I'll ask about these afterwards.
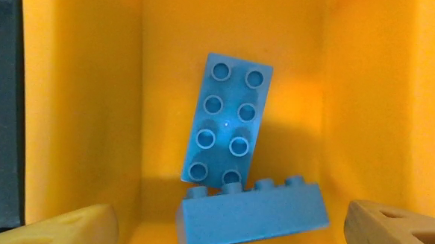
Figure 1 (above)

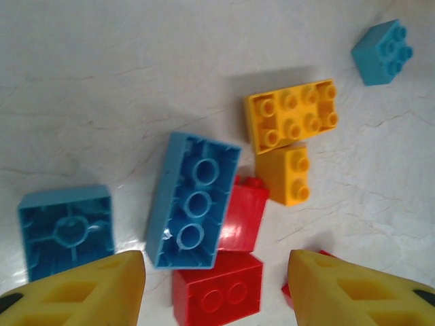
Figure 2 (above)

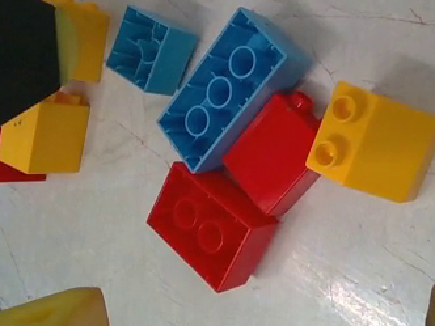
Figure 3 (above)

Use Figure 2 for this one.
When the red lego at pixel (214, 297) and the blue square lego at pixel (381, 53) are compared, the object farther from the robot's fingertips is the blue square lego.
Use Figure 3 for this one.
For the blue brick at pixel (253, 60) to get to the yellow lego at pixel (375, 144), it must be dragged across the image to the right.
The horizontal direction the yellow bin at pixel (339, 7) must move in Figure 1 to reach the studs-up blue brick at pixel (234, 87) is left.
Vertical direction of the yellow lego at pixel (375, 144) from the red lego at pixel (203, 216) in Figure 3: up
